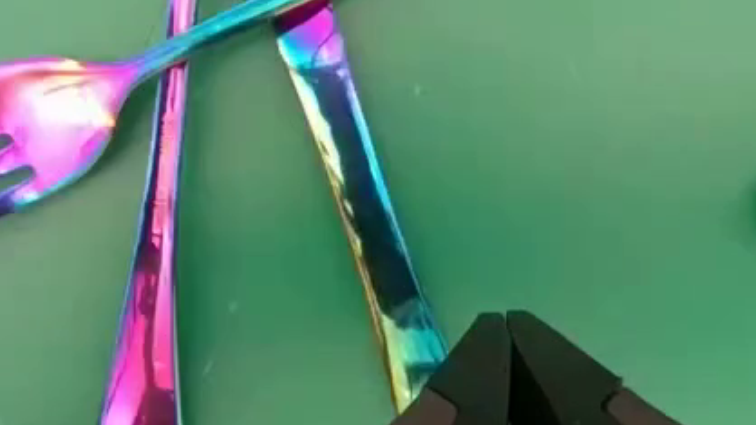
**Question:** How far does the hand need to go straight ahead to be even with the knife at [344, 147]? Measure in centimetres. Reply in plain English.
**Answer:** The approach depth from the fingertips to the knife at [344, 147] is about 3.6 centimetres.

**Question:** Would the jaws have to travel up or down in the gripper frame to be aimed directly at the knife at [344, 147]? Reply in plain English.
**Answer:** In the gripper's frame, the vertical direction toward the knife at [344, 147] is up.

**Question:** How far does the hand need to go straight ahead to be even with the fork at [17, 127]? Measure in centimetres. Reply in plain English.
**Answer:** The approach depth from the fingertips to the fork at [17, 127] is about 2.1 centimetres.

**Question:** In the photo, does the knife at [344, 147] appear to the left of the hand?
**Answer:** yes

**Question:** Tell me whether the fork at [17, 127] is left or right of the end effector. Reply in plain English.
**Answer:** The side of the gripper that the fork at [17, 127] is on is the left.

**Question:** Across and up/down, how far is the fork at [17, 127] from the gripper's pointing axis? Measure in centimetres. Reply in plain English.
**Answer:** Aligning the claw with the fork at [17, 127] in gripper coordinates takes 9.9 centimetres left and 3.7 centimetres up.

